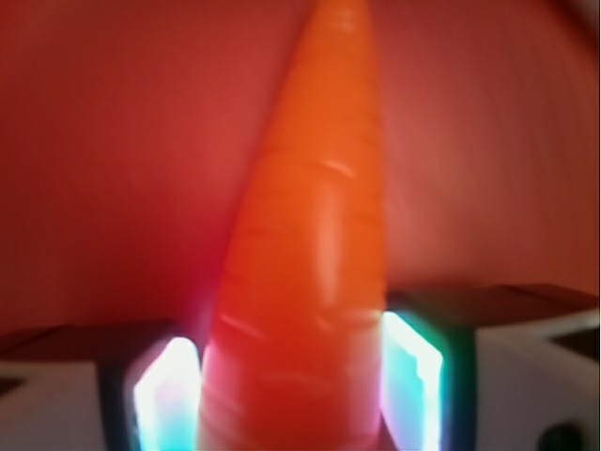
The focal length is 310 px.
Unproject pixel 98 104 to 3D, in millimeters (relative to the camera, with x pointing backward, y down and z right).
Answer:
(-73, -31, -46)

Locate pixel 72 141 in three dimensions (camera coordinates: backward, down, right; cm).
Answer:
(-7.3, -2.2, -5.2)

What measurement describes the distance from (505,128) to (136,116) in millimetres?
94

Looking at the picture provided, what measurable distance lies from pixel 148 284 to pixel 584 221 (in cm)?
11.8

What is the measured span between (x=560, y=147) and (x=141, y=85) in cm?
11.1

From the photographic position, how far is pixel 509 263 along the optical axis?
0.256ft

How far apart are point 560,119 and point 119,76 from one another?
0.383 ft

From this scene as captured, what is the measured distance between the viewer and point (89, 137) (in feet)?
0.239

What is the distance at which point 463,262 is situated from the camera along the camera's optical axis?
3.05 inches

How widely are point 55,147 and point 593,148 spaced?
0.476 ft

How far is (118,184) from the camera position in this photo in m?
0.074

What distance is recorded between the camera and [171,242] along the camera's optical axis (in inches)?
2.94

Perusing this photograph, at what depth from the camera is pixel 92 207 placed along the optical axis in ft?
0.241

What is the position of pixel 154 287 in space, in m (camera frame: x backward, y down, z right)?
(-0.075, 0.014, -0.032)

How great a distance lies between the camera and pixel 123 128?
2.89 inches

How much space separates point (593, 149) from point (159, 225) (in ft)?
0.395

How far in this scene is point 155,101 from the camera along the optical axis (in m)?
0.074

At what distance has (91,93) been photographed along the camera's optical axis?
0.073m
